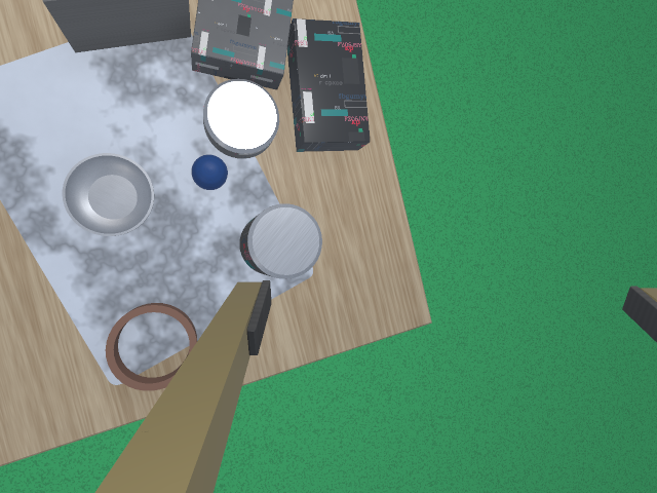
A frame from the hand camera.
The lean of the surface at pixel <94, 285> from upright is 90°.
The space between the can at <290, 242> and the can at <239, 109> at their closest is 7 centimeters.
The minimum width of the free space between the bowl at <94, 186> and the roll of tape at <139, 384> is 8 centimeters.
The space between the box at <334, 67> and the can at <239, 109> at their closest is 2 centimeters.
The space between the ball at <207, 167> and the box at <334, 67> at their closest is 9 centimeters.
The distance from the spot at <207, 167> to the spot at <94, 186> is 13 centimeters.
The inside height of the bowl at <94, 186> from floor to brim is 2 centimeters.
